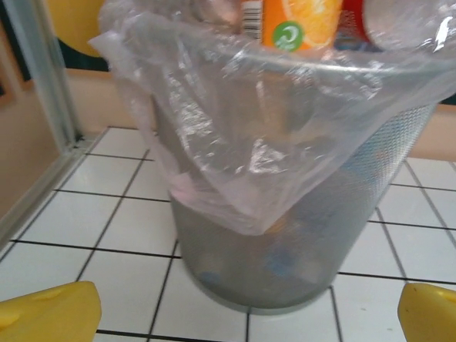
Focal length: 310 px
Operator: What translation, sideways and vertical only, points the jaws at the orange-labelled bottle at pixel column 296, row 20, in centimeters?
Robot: 2.5 centimetres right; 8.0 centimetres up
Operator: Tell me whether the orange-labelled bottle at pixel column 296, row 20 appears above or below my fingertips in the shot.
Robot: above
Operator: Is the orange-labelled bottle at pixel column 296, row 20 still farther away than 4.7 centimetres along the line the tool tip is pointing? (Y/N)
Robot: Y
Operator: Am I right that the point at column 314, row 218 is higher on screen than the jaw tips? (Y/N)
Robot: Y
